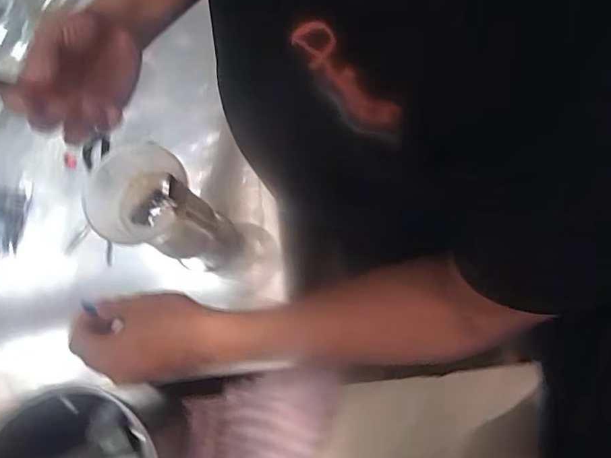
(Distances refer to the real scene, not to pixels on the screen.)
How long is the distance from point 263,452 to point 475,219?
30.9 centimetres

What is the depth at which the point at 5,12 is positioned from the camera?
0.595 meters

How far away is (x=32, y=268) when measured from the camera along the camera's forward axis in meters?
0.563

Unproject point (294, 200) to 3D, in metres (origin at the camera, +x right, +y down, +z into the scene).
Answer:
(-0.011, -0.030, 0.485)

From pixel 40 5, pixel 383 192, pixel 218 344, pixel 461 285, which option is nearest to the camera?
pixel 461 285

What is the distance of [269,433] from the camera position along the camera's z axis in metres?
0.493

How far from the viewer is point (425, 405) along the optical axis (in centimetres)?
50.5

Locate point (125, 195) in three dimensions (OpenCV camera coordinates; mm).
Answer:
(-151, -29, 396)

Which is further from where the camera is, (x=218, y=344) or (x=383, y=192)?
(x=383, y=192)

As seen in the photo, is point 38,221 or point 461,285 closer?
point 461,285

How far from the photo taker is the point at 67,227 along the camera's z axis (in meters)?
0.574

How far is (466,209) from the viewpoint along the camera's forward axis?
43.7 centimetres

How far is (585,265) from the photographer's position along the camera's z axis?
1.189ft

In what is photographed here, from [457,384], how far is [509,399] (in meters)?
0.050

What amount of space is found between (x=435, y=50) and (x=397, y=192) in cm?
14.4

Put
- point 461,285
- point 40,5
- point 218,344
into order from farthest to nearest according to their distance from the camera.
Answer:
point 40,5
point 218,344
point 461,285

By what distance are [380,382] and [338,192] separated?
212 mm

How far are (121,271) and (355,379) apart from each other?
0.987 feet

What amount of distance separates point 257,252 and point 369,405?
0.202m

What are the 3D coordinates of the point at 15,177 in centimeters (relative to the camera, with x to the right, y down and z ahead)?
(-35.0, -6.4, 57.4)

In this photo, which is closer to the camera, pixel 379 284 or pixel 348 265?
pixel 379 284

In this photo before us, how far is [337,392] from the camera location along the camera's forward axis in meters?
0.512

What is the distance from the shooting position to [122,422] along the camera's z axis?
1.574 ft
